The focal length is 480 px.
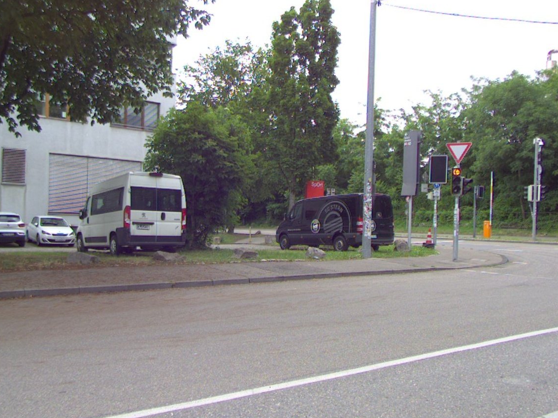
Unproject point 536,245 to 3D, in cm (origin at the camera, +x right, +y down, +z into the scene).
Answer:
(1247, 175, 2555)

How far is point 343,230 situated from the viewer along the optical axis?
64.4ft

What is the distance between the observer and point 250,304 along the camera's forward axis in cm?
813

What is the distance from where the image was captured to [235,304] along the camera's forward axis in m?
8.15

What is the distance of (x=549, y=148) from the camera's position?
148 feet

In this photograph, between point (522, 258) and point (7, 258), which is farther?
point (522, 258)

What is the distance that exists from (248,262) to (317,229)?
7.67m

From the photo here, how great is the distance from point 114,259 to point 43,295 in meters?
4.03

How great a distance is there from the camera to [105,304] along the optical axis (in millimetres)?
7699

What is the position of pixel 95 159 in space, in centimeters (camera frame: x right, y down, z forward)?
(-1129, -298, 2872)

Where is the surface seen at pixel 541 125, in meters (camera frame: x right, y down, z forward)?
(21.25, -6.56, 43.00)

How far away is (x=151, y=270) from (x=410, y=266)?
7.93m

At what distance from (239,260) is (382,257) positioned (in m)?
5.25

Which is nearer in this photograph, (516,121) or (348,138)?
(516,121)

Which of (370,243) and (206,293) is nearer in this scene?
(206,293)

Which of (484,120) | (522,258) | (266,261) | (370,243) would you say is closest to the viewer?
(266,261)

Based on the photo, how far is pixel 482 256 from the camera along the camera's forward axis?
1901 cm

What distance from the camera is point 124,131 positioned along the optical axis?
29.8 meters

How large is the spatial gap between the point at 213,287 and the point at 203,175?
795 centimetres

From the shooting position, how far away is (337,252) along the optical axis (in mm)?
17155

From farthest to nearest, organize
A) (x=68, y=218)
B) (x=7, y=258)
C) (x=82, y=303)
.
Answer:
1. (x=68, y=218)
2. (x=7, y=258)
3. (x=82, y=303)

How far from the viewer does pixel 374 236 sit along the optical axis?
64.4 feet

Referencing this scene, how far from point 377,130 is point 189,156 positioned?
4763cm
